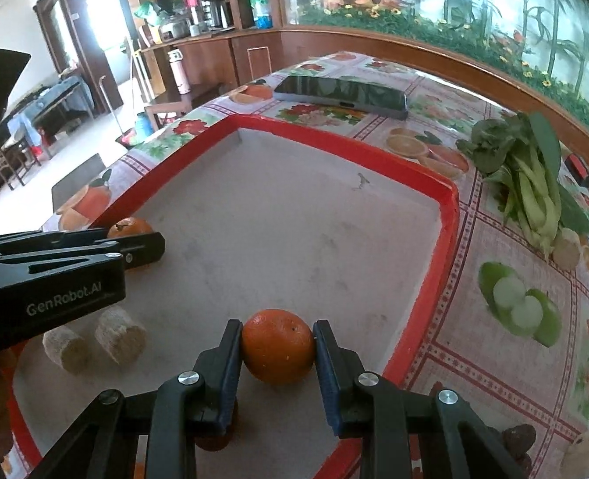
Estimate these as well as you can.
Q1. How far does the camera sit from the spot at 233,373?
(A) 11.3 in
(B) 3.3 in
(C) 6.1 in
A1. (B)

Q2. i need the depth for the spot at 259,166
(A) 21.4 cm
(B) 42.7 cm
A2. (A)

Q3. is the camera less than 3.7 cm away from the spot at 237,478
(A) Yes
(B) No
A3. (B)

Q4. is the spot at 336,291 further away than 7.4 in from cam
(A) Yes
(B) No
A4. (B)

